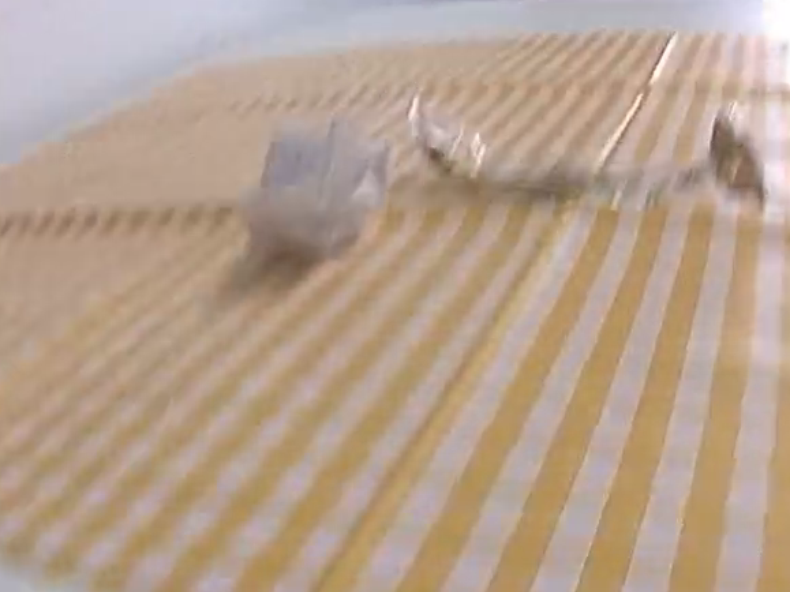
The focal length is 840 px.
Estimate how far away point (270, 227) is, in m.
0.376
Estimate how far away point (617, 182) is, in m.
0.416
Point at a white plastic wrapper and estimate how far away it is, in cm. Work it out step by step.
Position in the image: (324, 178)
Edges: (290, 256), (349, 124)
Apparent size = sqrt((349 - 290)^2 + (256 - 124)^2) = 145 px
Actual size ≈ 6.7 cm
Depth = focal length * actual size / apparent size = 840 * 6.7 / 145 = 38.8 cm
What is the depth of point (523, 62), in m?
0.718
